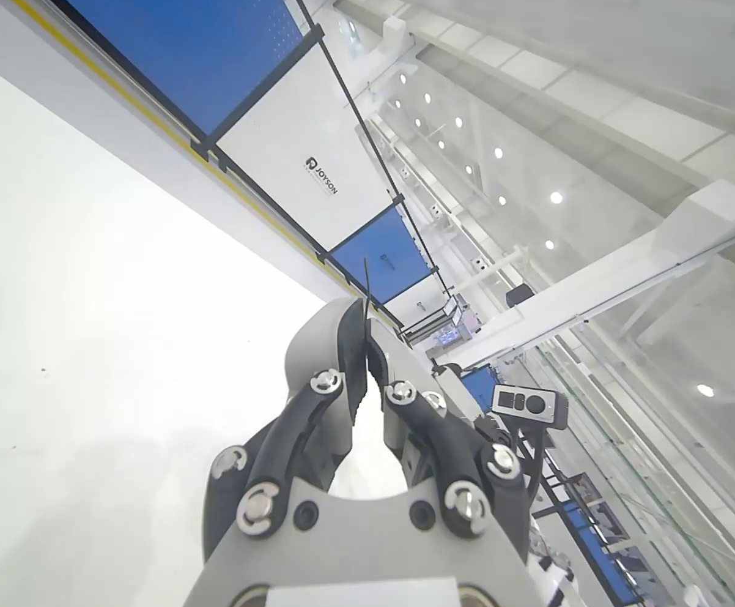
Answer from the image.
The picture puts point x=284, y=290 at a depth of 0.5 m.
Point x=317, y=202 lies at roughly 2.4 m from the camera.
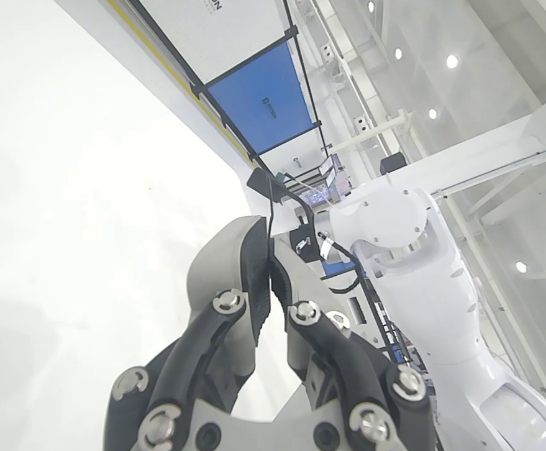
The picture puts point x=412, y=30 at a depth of 4.0 m.
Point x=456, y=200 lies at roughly 4.3 m from the camera.
